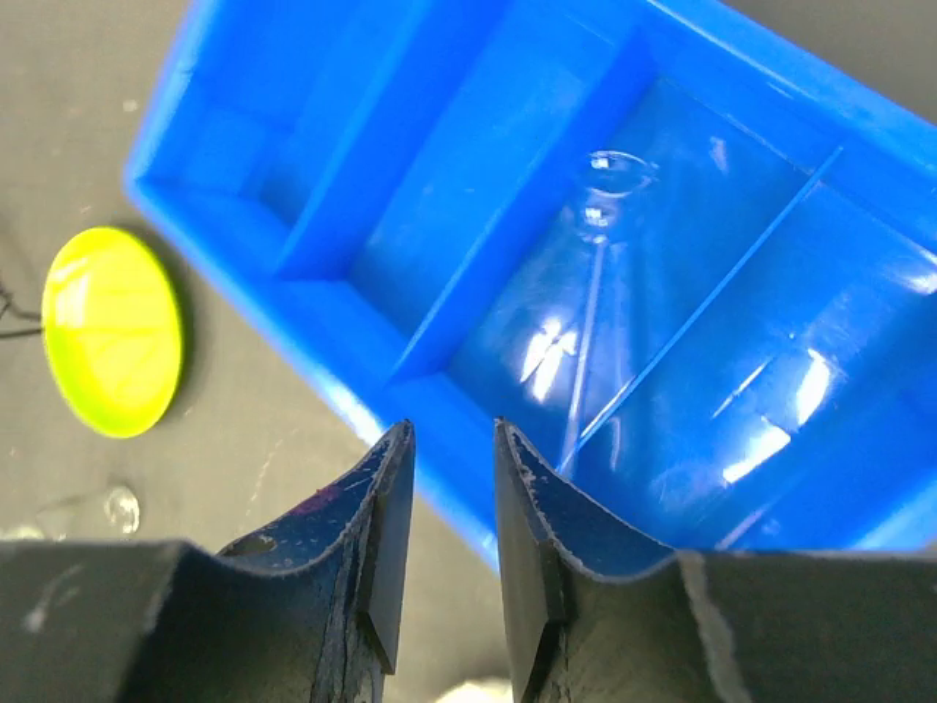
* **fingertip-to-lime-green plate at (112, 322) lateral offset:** 0.26 metres left.
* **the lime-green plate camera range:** 0.43 metres.
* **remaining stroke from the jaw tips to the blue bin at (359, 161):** 0.17 metres.
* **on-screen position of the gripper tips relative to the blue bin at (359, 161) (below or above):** Below.
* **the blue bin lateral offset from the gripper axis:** 0.05 metres left.
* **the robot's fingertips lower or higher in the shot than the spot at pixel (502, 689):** Higher.
